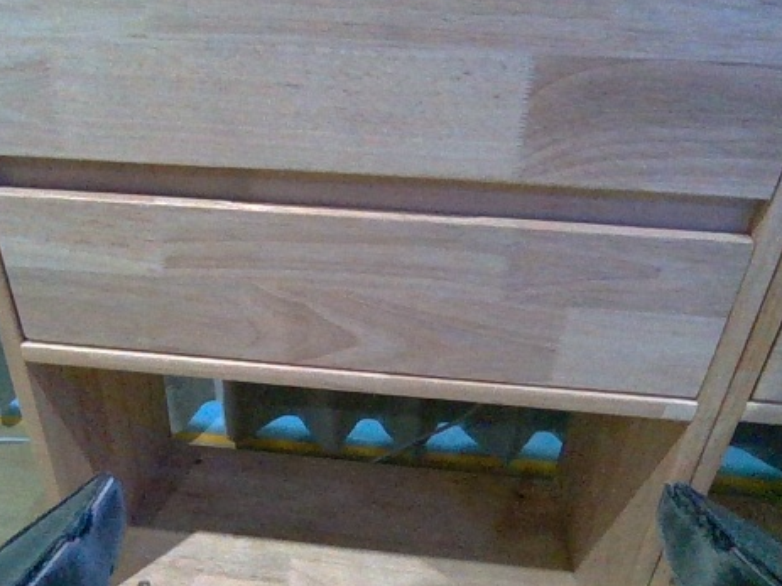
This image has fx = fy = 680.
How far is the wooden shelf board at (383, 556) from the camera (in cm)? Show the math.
Actual size ≈ 51.9 cm
Edge pixels: (135, 526), (572, 580)
Size in pixels = √((572 − 135)² + (580 − 526)²) = 440 px
Depth = focal length × actual size ÷ size in pixels = 680 × 51.9 ÷ 440 = 80.2 cm
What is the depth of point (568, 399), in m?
0.504
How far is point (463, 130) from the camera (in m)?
0.413
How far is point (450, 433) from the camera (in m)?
1.030
